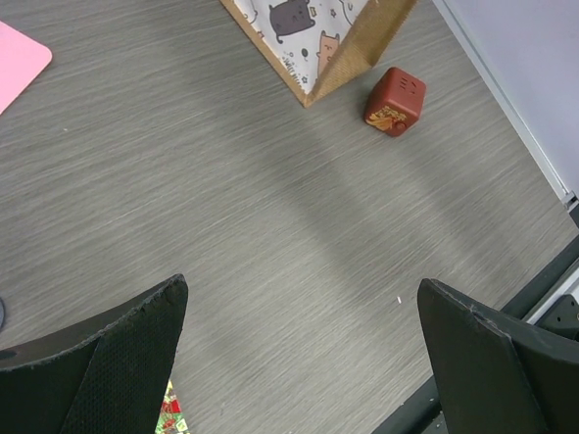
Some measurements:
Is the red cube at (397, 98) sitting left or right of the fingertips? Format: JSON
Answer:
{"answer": "right"}
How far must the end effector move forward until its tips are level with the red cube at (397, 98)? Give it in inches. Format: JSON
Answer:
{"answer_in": 13.6}
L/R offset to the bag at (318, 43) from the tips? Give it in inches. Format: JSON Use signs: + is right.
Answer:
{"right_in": 0.5}
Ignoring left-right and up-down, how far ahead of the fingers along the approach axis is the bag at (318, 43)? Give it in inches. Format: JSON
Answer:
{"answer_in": 14.8}
